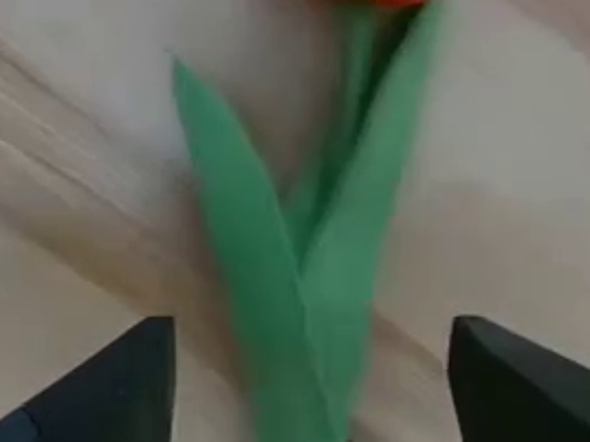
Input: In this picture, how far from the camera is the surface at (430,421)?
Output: 125 millimetres
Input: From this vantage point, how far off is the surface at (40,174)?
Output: 120 millimetres
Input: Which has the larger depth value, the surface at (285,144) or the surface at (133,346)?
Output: the surface at (285,144)
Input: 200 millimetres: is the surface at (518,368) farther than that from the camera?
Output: nope
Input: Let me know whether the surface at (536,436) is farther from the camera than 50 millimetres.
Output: yep
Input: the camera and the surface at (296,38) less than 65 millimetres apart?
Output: nope
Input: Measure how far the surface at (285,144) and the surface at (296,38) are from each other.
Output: 17 millimetres
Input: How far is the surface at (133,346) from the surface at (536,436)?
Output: 50 millimetres
